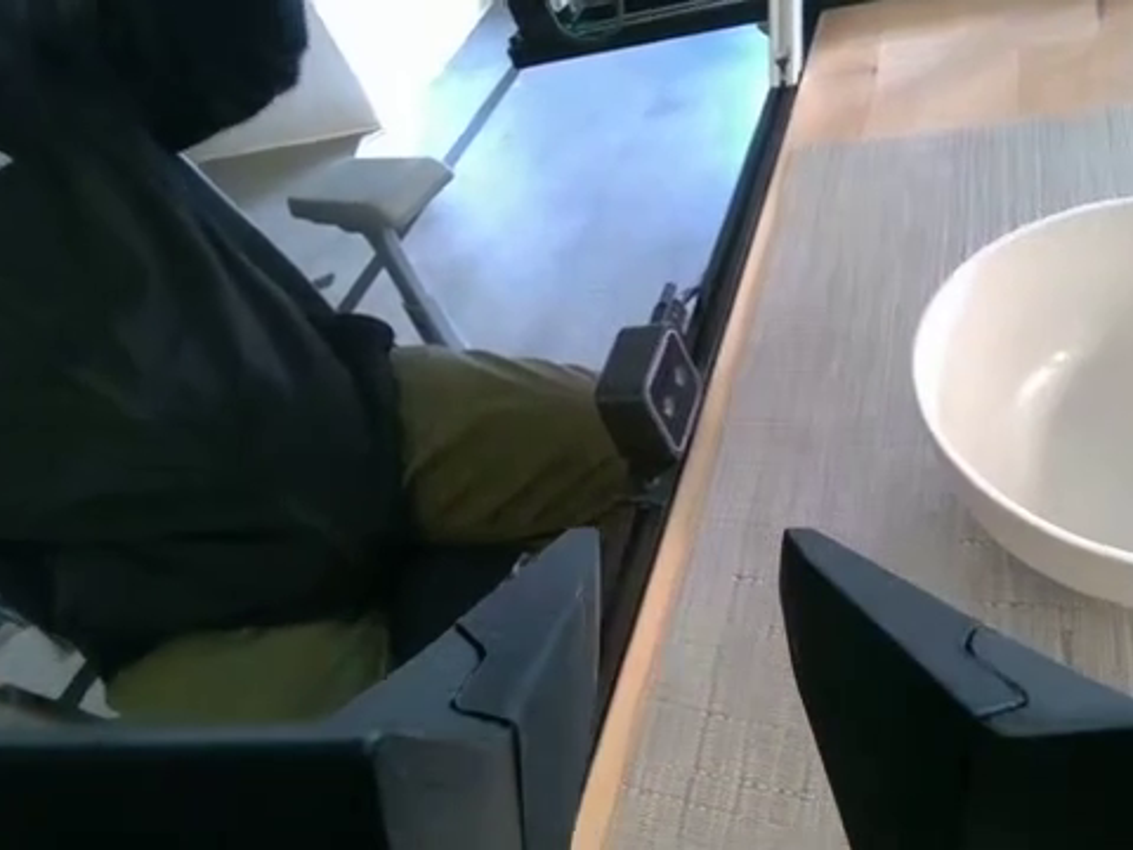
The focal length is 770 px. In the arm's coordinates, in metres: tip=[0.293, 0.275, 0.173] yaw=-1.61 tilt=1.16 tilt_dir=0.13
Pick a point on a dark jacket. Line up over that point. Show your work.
Dark jacket: pixel (128, 426)
Spot straight below the gripper: below the picture
Gap right in the picture ~ -0.359 m
Gap up in the picture ~ 0.241 m
Picture right, in the arm's axes = (cos(yaw), sin(yaw)) = (cos(-1.61), sin(-1.61)) = (-0.039, -0.999)
Picture up, in the arm's axes = (-sin(yaw), cos(yaw)) = (0.999, -0.039)
Move = gap right * picture right + gap up * picture up = -0.359 * (-0.039, -0.999) + 0.241 * (0.999, -0.039) = (0.255, 0.349) m
New position = tip + move = (0.293, 0.275) + (0.255, 0.349) = (0.548, 0.624) m
Distance to move = sqrt(0.255**2 + 0.349**2) = 0.432 m
Lined up before the move (within 0.02 m)? 0.432 >= 0.02, so no
